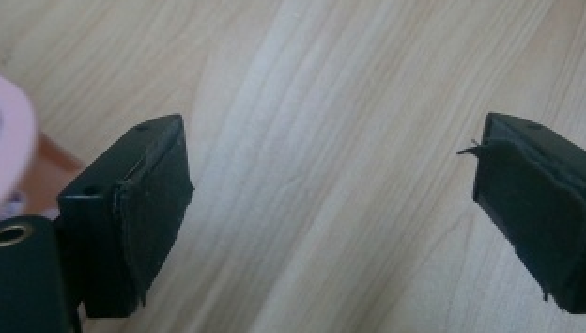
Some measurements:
### What depth does the camera see the spot at (369, 51) at, in centimetres? Leave out the unit.
18.4

### Which is nearest the camera out of the spot at (457, 25) and the spot at (581, 224)?
spot at (581, 224)

### Could you estimate how far the spot at (416, 202) is from the camera, in centimetres? Leave out the unit.
15.4

### Measured from the camera, is the spot at (153, 111) farther than the spot at (241, 290)? Answer yes or no.
Yes.

### What is the distance between the camera and the spot at (577, 59), in centimetres? Leave out the unit.
16.9

### So how far is the spot at (241, 290) from the spot at (577, 59), in centimetres? Leave out the unit.
16.9

